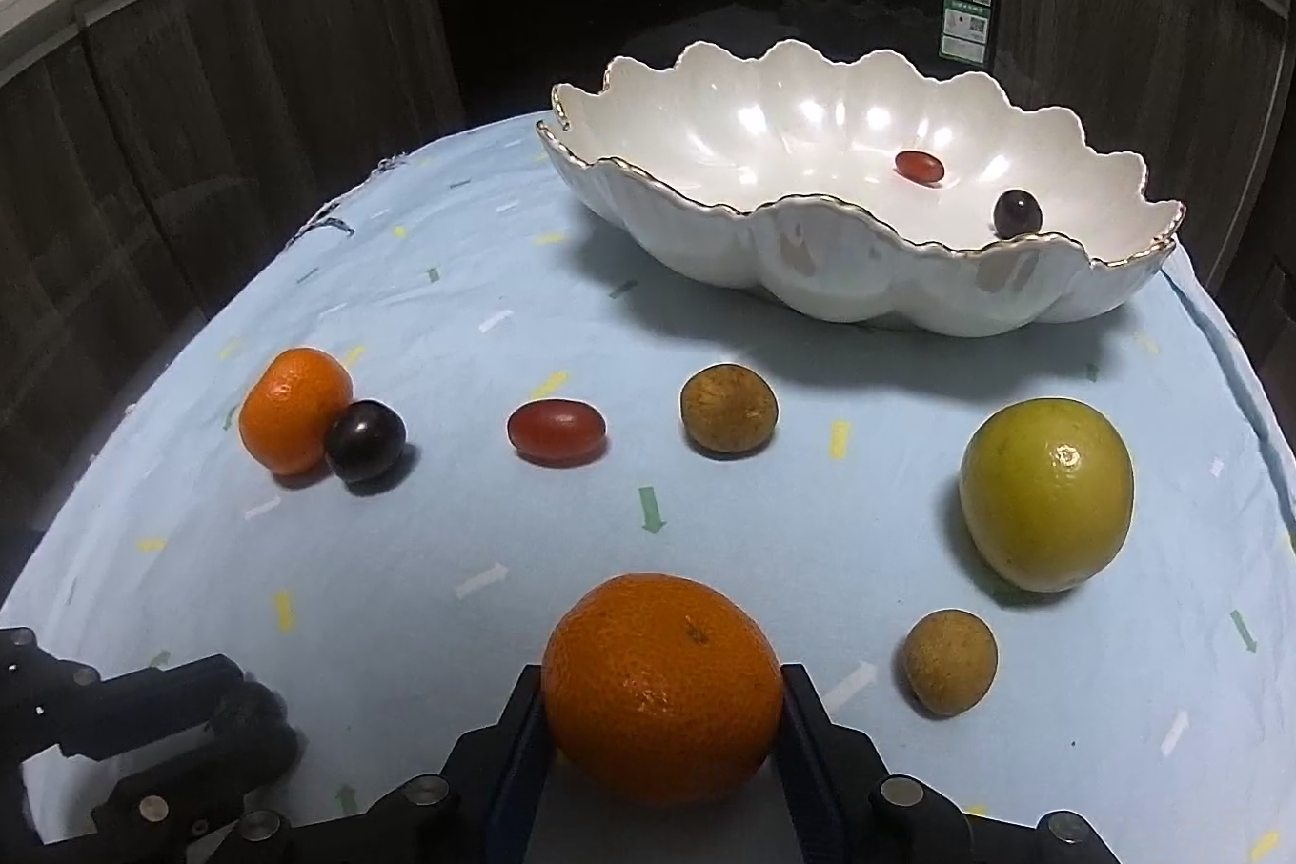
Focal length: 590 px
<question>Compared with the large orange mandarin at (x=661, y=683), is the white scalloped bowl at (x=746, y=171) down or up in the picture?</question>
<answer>up</answer>
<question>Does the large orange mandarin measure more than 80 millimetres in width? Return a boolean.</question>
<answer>False</answer>
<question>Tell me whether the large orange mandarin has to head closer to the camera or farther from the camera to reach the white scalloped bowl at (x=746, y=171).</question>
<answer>farther</answer>
